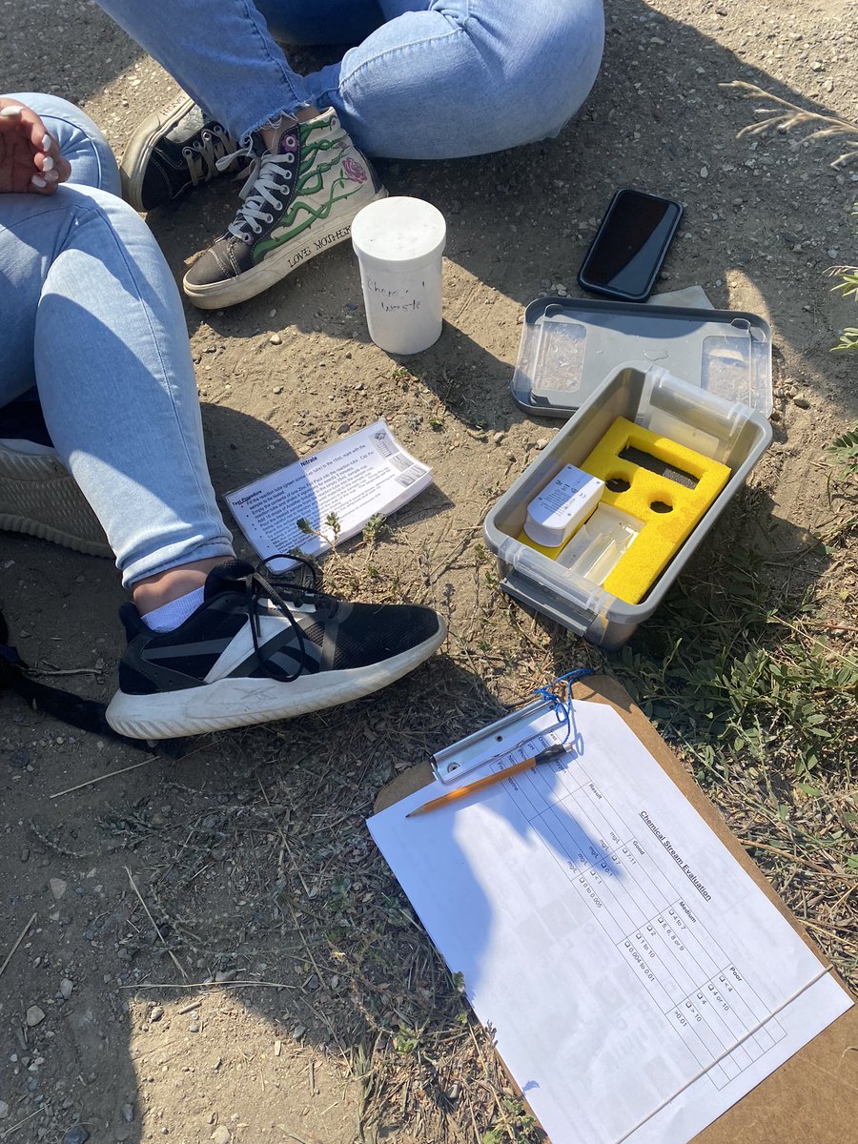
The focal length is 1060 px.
the white paper form at 327,492 distance from viewpoint (cm)	99
estimated width of the clear plastic test kit box (cm)	15
the plastic lid of kit at 642,342 size along longest axis (cm)	25
